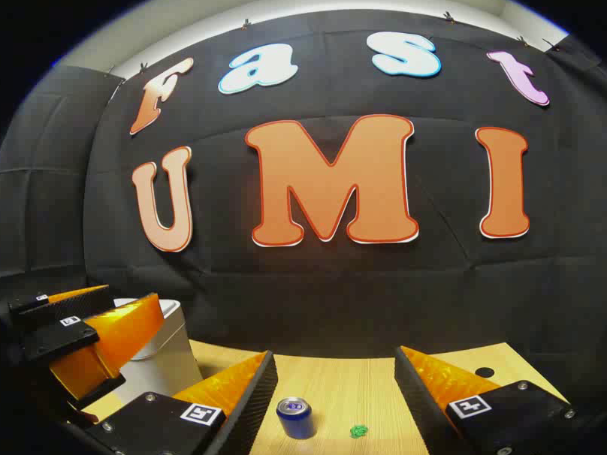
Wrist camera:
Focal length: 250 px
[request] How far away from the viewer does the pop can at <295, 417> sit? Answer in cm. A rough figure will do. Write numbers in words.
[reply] Twenty-eight centimetres
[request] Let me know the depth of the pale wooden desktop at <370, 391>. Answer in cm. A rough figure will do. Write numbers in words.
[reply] Forty-three centimetres
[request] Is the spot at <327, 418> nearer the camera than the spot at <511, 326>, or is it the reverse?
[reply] The spot at <327, 418>
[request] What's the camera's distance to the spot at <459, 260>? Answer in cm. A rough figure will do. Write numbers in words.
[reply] Forty-seven centimetres
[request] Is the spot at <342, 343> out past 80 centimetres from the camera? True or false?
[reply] False
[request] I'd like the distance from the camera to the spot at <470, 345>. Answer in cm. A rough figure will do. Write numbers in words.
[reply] Forty-nine centimetres
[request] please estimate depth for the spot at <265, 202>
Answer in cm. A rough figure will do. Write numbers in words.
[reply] Fifty-four centimetres
